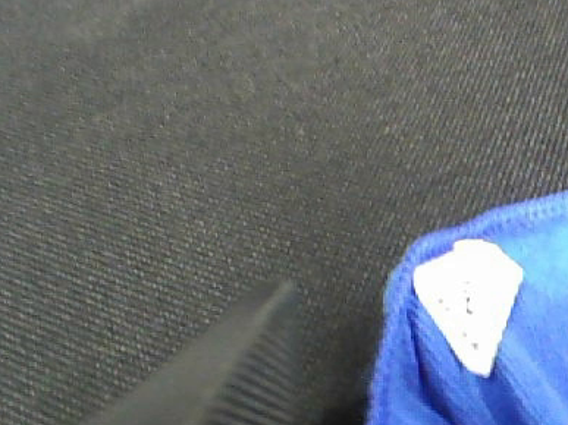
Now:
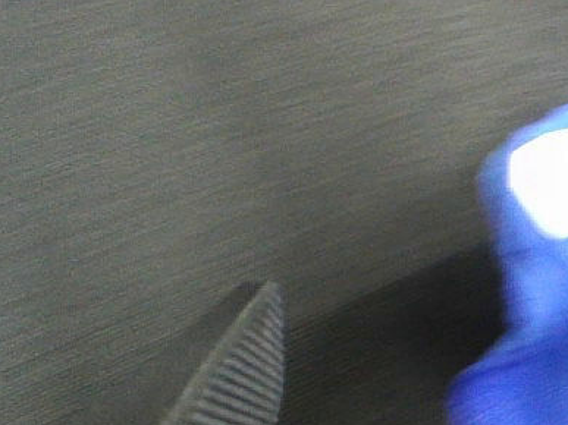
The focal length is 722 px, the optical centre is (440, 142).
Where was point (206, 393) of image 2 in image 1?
on the gripper
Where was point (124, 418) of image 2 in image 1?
on the gripper
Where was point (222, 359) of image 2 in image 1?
on the gripper
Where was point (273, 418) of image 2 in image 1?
on the gripper
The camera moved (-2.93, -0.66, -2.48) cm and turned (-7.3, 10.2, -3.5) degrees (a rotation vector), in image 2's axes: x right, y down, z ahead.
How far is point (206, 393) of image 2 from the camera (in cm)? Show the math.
Match in image 1: it moves with the camera, so can't triangulate
Depth by eye ≈ 8.5 cm
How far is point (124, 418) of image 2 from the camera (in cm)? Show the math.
Match in image 1: it moves with the camera, so can't triangulate
Depth by eye ≈ 7.7 cm
